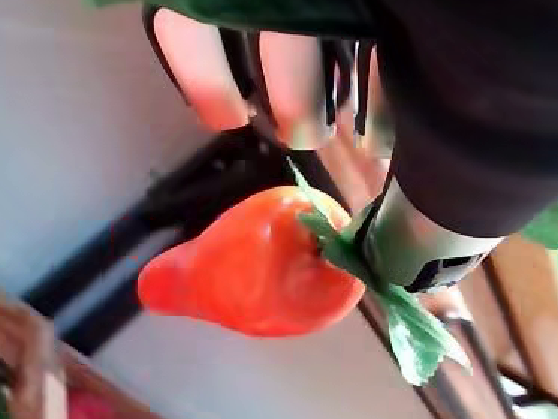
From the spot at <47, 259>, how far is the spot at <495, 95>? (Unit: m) Roughly 0.709 m in a straight line.
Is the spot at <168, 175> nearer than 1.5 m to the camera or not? Yep
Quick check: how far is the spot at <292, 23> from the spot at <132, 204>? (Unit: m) 0.669 m or so.
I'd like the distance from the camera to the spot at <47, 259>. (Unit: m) Its depth is about 0.678 m.
